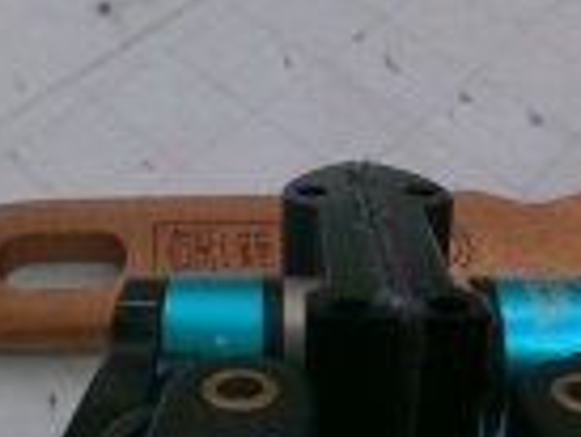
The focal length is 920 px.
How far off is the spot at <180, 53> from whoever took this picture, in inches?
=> It's roughly 7.2 in from the lens.
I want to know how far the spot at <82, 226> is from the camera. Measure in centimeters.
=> Looks like 14.6 cm.
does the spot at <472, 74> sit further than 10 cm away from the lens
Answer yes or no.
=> Yes
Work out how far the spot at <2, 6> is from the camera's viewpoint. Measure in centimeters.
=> Roughly 18.7 cm from the viewpoint.
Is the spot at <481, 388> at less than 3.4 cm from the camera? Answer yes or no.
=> No
